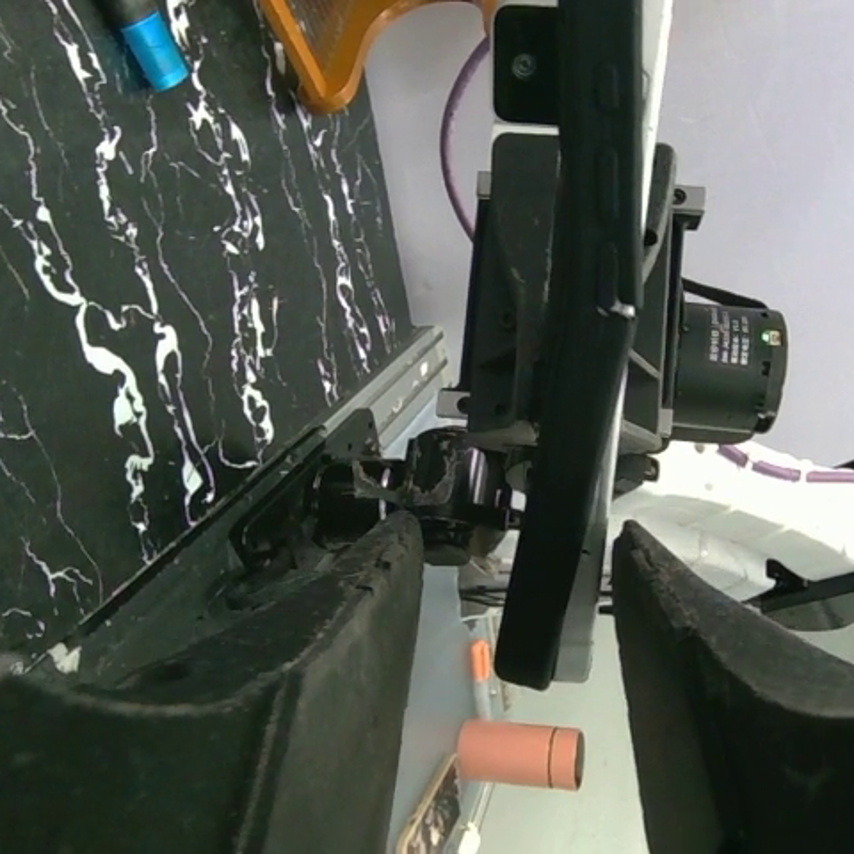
[INFO] the pink cylinder seen at (520, 755) z distance from camera (cm): 83.4
[INFO] the pink cylinder seen at (520, 755) measured length (cm): 13.9
[INFO] true width of the pink cylinder seen at (520, 755) (cm): 6.1
